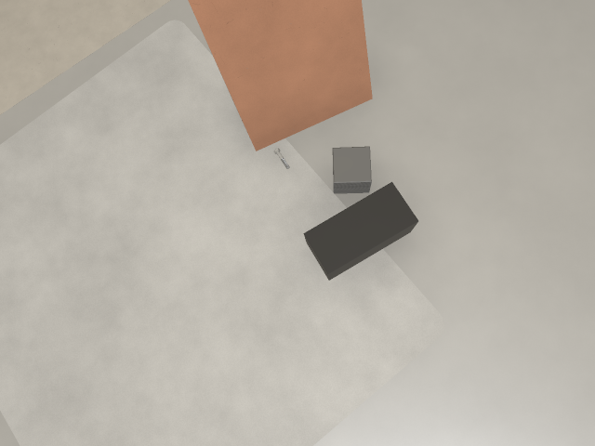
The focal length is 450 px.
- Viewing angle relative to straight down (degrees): 14
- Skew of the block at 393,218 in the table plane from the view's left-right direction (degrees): 30
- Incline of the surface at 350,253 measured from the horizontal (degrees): 0
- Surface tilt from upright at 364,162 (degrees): 89
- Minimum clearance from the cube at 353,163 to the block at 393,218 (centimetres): 1.0
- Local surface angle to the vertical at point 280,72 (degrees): 21
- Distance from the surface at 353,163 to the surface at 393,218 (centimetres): 5.5
